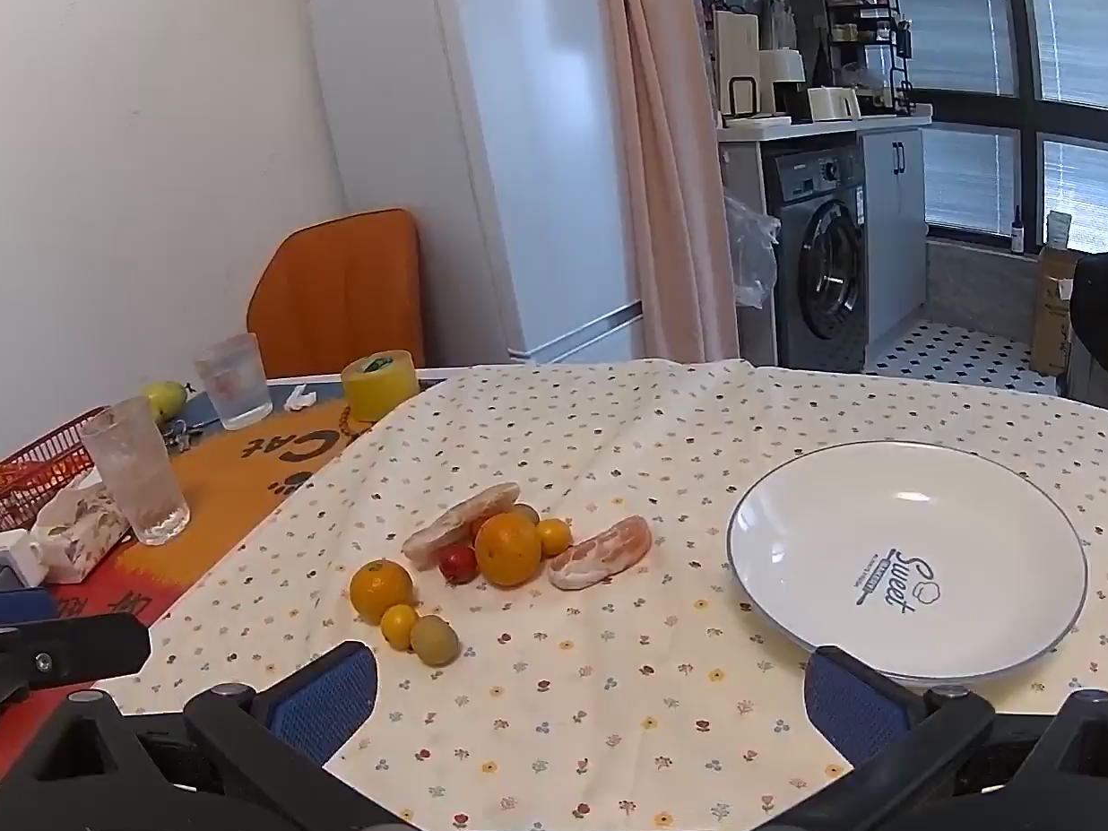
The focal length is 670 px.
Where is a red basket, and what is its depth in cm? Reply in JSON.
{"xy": [18, 506], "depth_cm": 54.9}
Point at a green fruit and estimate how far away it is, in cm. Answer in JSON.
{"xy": [431, 639], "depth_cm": 35.6}
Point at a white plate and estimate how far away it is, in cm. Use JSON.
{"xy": [919, 558], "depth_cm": 36.4}
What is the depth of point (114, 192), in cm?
98.3
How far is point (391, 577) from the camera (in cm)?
39.3
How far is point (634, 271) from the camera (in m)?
1.335
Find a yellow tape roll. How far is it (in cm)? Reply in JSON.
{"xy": [381, 380], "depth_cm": 66.3}
